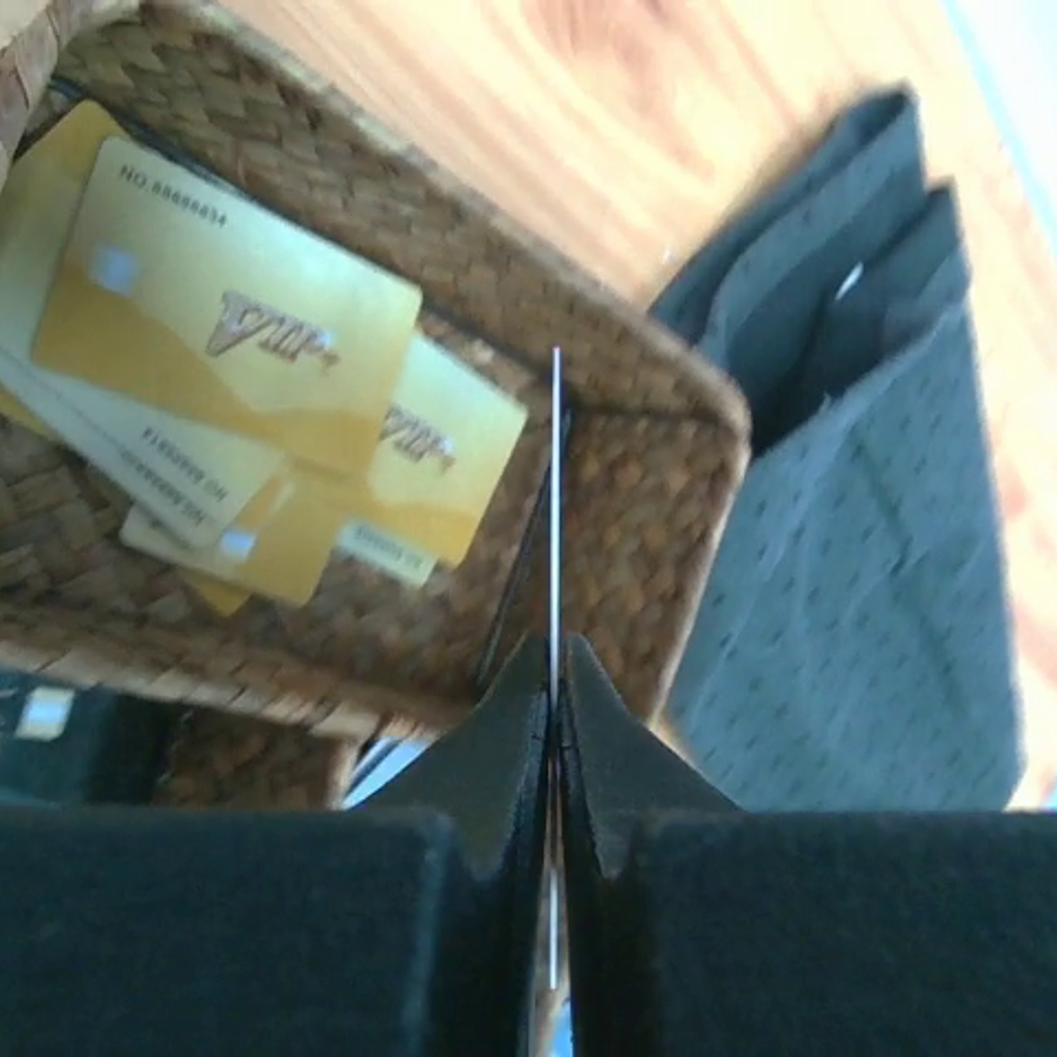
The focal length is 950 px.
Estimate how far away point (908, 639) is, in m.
0.472
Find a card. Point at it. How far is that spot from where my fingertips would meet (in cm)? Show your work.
Where the fingertips would meet: pixel (556, 656), depth ≈ 14.9 cm
Card: pixel (223, 318), depth ≈ 22.7 cm
Forward = object depth - fingertip depth = 22.7 - 14.9 = 7.8 cm
Right of the fingertips ≈ -8.0 cm
Down from the fingertips ≈ -7.1 cm
Distance = √(forward² + right² + down²) = √(7.8² + (-8.0)² + (-7.1)²) = 13.2 cm
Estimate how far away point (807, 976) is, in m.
0.030
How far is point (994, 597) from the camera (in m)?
0.507
